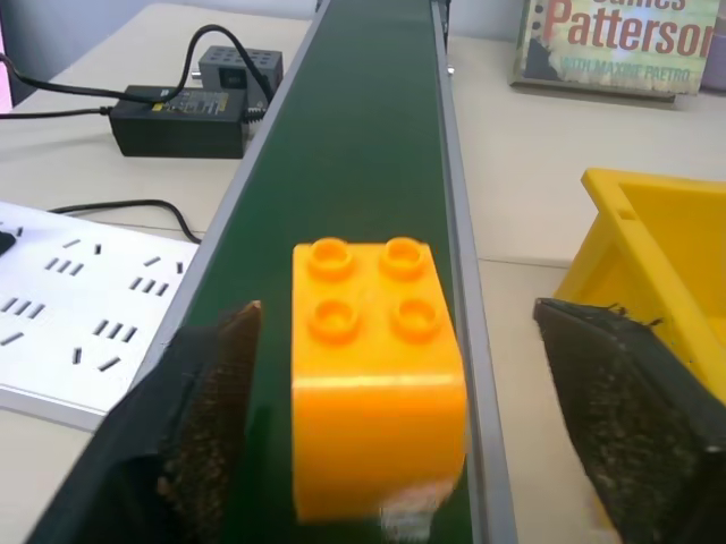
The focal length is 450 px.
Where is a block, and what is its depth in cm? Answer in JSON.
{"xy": [373, 370], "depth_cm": 7.9}
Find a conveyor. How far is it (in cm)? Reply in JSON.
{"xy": [342, 146], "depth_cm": 20.7}
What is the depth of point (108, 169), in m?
0.31
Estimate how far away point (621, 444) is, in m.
0.07
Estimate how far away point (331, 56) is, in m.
0.29
